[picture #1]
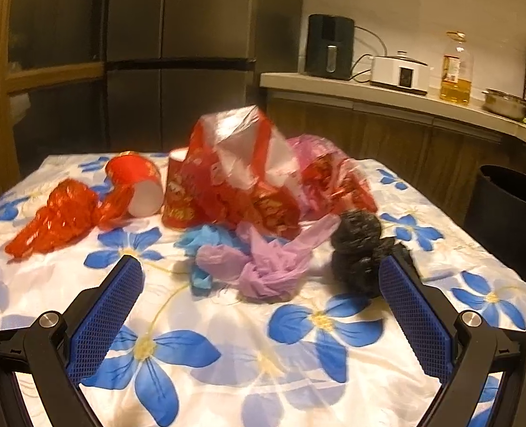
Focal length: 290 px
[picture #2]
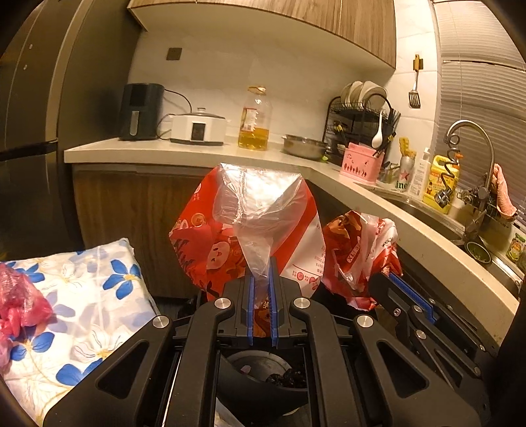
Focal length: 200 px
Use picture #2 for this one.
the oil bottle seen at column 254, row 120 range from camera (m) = 0.93
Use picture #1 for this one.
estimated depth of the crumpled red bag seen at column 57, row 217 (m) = 0.24
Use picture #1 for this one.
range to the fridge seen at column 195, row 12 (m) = 0.81
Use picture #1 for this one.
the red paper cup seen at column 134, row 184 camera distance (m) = 0.32
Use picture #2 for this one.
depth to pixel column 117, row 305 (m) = 0.23
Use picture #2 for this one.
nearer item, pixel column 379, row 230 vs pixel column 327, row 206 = pixel column 379, row 230
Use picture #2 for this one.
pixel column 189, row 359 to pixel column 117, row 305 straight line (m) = 0.28
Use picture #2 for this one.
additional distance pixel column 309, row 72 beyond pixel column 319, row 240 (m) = 0.92
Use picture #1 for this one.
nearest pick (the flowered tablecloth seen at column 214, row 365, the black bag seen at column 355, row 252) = flowered tablecloth
